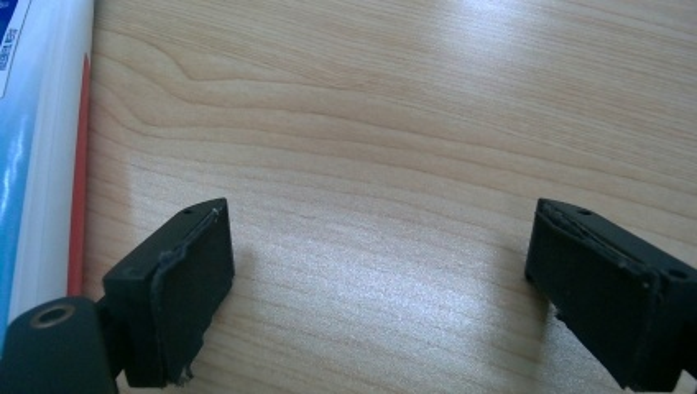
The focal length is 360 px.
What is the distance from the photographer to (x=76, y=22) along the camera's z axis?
13.4 cm

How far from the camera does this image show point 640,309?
0.060 m

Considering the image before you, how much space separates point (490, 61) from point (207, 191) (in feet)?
0.388

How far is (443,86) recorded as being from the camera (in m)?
0.137

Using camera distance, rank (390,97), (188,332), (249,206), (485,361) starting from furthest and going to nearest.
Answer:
(390,97) > (249,206) > (485,361) > (188,332)

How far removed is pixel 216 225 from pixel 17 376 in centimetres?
3.8

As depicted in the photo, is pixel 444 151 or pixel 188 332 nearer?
pixel 188 332

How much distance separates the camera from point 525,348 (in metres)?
0.095

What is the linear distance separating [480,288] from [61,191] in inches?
4.59

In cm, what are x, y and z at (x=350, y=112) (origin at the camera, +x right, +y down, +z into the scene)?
(0.1, -3.1, 13.1)

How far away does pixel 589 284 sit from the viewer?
0.071m

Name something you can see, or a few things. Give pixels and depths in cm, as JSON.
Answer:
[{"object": "toothpaste tube", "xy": [33, 148], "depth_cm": 9.3}]

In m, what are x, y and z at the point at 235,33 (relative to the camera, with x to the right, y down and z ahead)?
(-0.048, -0.069, 0.151)

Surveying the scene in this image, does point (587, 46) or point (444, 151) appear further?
point (587, 46)

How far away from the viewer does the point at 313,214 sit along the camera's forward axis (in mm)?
112

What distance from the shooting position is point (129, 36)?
0.493ft

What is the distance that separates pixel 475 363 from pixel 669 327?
45 millimetres

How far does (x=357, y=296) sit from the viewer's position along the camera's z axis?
10.1 centimetres
